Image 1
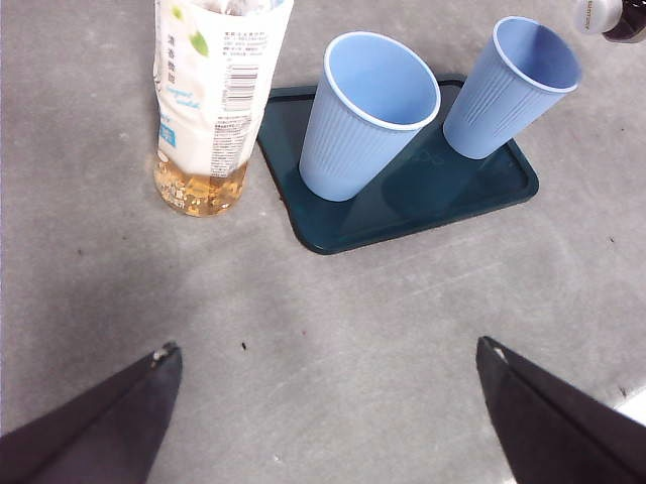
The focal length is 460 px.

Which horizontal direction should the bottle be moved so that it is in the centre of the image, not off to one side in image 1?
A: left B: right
A: left
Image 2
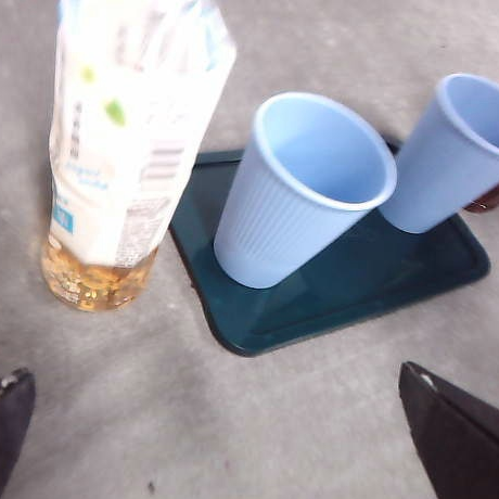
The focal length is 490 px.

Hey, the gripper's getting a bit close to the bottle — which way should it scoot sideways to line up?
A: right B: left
B: left
